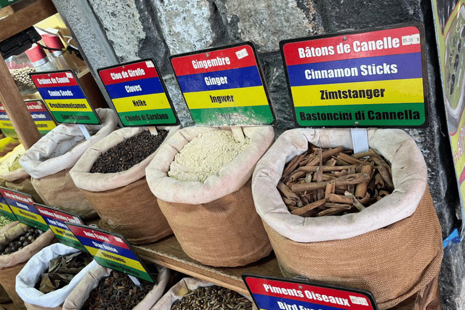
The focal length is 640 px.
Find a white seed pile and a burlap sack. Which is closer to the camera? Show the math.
White seed pile: pixel (206, 155), depth ≈ 127.9 cm
Burlap sack: pixel (214, 203), depth ≈ 116.0 cm
Comparison: 116.0 < 127.9
Closer to the camera: burlap sack
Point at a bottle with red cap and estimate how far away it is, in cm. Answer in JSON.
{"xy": [59, 54], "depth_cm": 184.7}
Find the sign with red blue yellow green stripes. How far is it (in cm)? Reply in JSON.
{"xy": [358, 79], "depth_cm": 104.9}
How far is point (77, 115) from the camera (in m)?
1.587
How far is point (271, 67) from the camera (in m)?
1.263
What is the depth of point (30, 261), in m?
1.628
